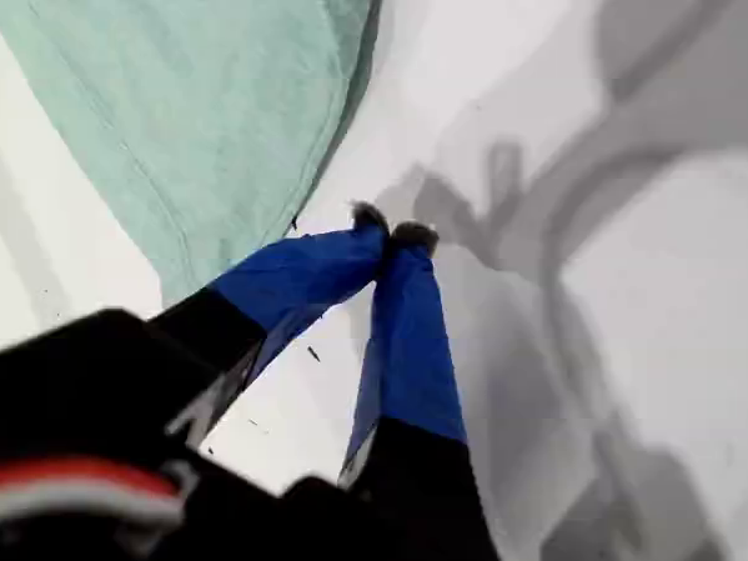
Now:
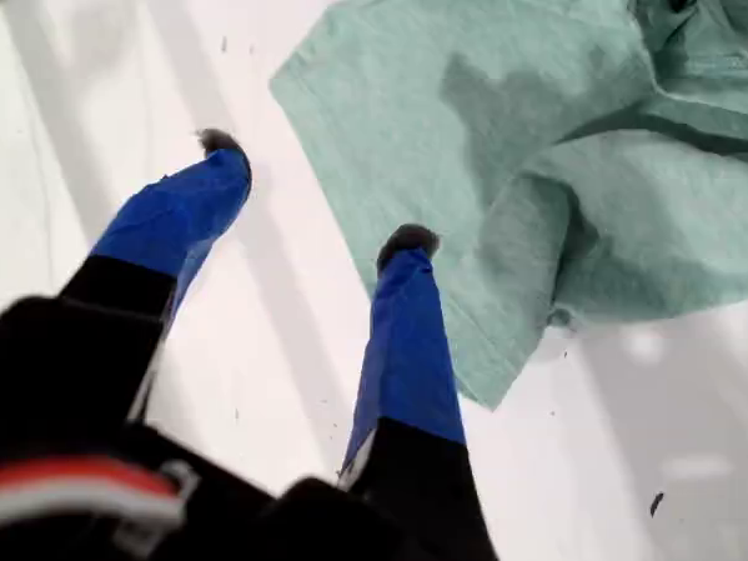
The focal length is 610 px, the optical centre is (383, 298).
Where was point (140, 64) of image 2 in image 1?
out of view
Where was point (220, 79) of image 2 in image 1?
out of view
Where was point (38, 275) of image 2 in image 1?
out of view
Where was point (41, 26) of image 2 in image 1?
out of view
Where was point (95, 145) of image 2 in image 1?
out of view
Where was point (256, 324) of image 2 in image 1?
out of view
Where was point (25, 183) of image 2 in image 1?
out of view
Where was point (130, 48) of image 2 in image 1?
out of view
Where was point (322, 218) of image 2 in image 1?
out of view
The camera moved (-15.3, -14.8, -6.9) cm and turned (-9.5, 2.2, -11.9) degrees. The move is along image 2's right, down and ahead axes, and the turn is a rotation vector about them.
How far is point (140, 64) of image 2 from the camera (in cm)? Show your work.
In image 1: out of view, so can't triangulate
Estimated depth ≈ 42.1 cm
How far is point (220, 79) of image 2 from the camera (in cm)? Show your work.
In image 1: out of view, so can't triangulate
Estimated depth ≈ 38.1 cm
